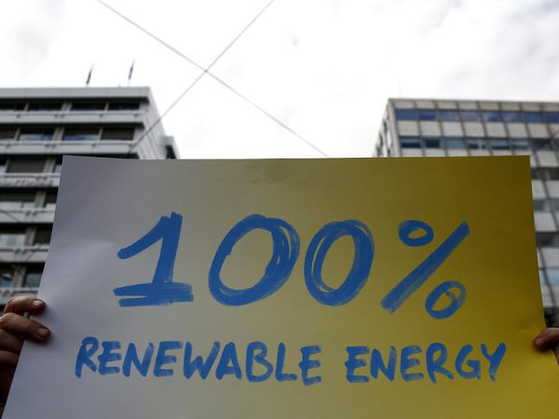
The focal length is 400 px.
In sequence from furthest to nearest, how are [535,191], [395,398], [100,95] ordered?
[100,95] > [535,191] > [395,398]

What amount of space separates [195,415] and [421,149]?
25.2 m

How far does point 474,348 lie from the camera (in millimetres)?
1093

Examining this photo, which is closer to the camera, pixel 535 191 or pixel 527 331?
pixel 527 331

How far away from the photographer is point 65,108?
28.9 meters

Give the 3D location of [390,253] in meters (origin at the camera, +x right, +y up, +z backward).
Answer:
(0.33, -0.13, -1.20)

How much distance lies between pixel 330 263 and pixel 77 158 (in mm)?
857

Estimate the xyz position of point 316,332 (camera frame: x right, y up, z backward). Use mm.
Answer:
(103, -343, -1117)

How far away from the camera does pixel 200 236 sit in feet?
4.03

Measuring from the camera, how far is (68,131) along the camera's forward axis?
2824 centimetres

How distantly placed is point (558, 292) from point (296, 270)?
25.2 metres

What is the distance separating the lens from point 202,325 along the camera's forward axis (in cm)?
113

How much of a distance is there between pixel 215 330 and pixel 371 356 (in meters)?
0.43

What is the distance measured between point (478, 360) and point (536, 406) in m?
0.16

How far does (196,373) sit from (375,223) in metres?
0.66

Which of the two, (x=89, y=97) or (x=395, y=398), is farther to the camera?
(x=89, y=97)

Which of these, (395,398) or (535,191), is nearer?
(395,398)

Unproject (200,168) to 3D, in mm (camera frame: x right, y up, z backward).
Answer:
(-253, 131, -1276)

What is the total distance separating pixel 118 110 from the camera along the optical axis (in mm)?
29030

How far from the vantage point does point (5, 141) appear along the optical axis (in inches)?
1080

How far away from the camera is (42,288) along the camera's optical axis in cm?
115

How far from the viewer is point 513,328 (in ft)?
3.60

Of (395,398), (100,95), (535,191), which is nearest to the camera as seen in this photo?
(395,398)
